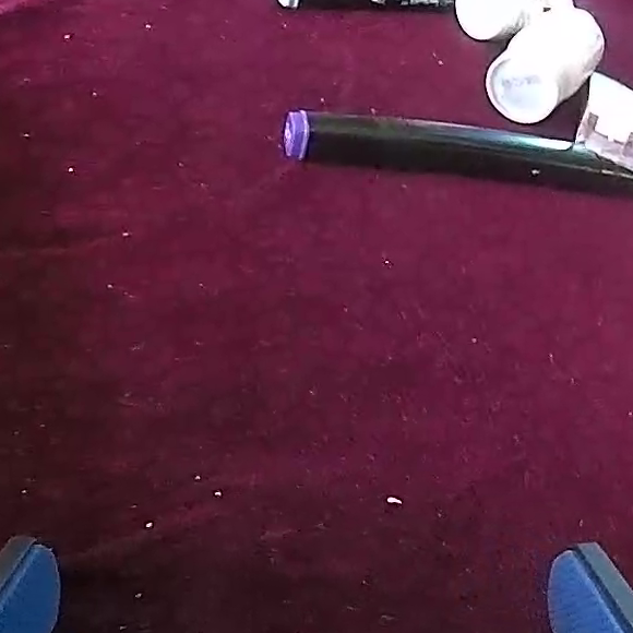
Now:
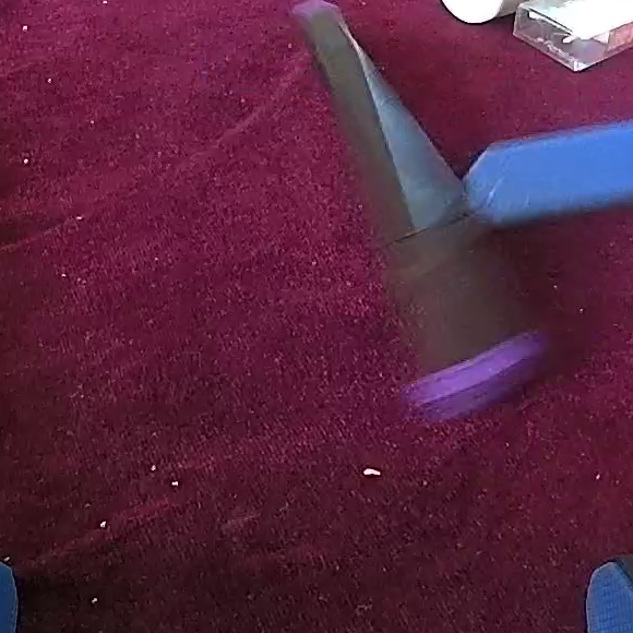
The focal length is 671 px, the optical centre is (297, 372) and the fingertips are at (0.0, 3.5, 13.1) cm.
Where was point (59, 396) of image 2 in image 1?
[108, 400]
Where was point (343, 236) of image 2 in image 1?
[374, 287]
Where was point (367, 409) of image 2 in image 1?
[391, 446]
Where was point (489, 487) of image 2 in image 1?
[493, 524]
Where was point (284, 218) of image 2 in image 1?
[322, 264]
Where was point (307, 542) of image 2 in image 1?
[338, 558]
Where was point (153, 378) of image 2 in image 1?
[199, 394]
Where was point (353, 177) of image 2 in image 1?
[384, 234]
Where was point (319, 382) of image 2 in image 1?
[350, 417]
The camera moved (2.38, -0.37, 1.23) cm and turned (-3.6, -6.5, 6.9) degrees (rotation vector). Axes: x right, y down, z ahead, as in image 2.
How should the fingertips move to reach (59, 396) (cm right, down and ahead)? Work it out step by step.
In image 1: (108, 400)
Lens distortion: small
Corrected for the turn = (108, 400) rotated by (3.6, 6.5, -6.9) degrees = (190, 375)
Parallax in x = 190 − 59 = 131 px
Pixels from centre = 190 − 297 = -107 px
Depth = (focal length × move right − pixels from centre × move ahead) / parallax = (671 × 2.38 − (-107) × 1.23) / 131 = (1596.98 − (-131.61)) / 131 = 1728.59 / 131 = 13.2 cm
Right of the camera ≈ -4.9 cm
Down from the camera ≈ 0.5 cm
Offset = (right, down, depth) − fingertips = (-4.9, 0.5, 13.2) − (0.0, 3.5, 13.1) = (-4.9, -3.0, 0.1) cm
Would the fingertips close on that exact spot? no
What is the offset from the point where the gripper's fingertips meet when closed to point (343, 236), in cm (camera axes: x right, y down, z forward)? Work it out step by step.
In image 1: (374, 287)
Lens distortion: small
Corrected for the turn = (374, 287) rotated by (3.6, 6.5, -6.9) degrees = (440, 228)
Parallax in x = 440 − 343 = 97 px
Pixels from centre = 440 − 297 = 143 px
Depth = (focal length × move right − pixels from centre × move ahead) / parallax = (671 × 2.38 − 143 × 1.23) / 97 = (1596.98 − 175.89) / 97 = 1421.09 / 97 = 14.7 cm
Right of the camera = (x − centre x) × depth / focal length = (343 − 297) × 14.7 / 671 = 1.0 cm
Down from the camera = (y − centre y) × depth / focal length = (236 − 372) × 14.7 / 671 = -3.0 cm
Offset = (right, down, depth) − fingertips = (1.0, -3.0, 14.7) − (0.0, 3.5, 13.1) = (1.0, -6.5, 1.6) cm
Would the fingertips close on that exact spot? no
